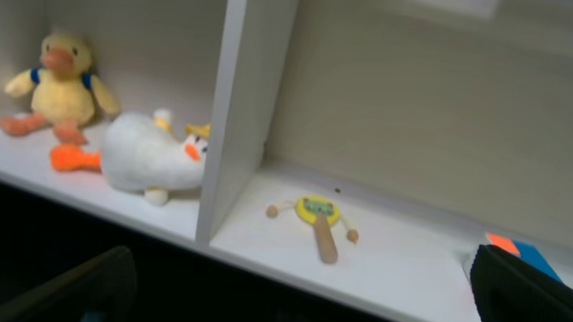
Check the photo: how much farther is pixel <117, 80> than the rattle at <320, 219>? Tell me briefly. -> 0.085 metres, approximately.
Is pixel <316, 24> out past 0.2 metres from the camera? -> Yes
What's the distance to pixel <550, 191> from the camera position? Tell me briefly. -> 0.411 metres.
